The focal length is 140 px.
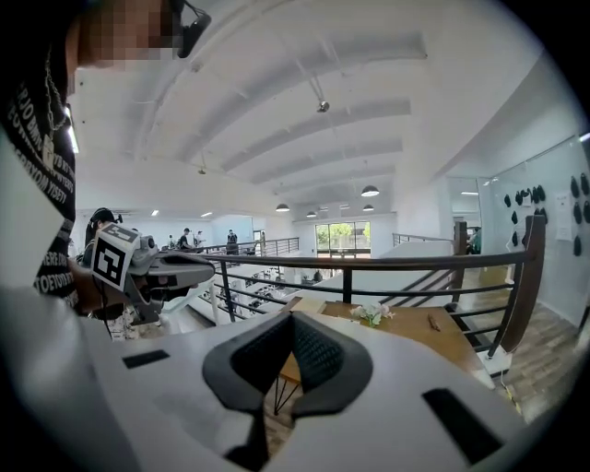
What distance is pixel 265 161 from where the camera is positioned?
164.08 inches

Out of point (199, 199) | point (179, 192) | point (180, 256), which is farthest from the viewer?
point (199, 199)

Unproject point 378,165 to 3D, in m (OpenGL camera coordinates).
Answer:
(2.948, 2.671, -4.182)

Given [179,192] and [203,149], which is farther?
[179,192]

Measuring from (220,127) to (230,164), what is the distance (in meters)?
1.874

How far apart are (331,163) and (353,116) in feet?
6.355

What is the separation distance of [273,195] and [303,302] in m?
5.855

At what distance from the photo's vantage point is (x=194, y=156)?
286.5 centimetres

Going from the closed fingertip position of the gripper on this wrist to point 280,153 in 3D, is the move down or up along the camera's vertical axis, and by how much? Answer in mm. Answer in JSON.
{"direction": "up", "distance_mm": 2681}

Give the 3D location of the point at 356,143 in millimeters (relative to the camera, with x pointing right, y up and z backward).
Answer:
(1713, 2735, -3277)

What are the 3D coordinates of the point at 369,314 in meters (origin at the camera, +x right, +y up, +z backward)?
(0.375, -0.376, -0.613)

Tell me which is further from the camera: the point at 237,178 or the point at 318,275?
the point at 318,275

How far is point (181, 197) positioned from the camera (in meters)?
3.419

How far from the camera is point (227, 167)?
4050 millimetres

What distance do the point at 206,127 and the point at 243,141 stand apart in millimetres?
1046

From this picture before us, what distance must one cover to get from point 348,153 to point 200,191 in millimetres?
4775

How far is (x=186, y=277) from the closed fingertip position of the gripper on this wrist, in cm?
18.1

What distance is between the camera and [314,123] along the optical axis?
8.776 feet

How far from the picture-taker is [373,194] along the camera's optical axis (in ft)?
11.530

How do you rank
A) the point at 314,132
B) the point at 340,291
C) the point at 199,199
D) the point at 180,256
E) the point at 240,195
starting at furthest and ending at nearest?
the point at 240,195, the point at 199,199, the point at 314,132, the point at 340,291, the point at 180,256

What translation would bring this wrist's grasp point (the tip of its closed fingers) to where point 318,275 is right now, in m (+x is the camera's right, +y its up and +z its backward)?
(1.418, -2.040, -8.173)

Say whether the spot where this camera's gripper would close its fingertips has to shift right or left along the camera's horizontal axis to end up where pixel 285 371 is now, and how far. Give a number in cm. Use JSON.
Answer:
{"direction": "left", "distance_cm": 2.8}

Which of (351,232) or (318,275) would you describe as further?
(318,275)

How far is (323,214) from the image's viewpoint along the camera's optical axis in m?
6.168

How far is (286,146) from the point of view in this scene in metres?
3.454

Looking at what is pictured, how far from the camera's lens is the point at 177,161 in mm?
3003

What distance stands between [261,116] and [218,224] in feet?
13.807
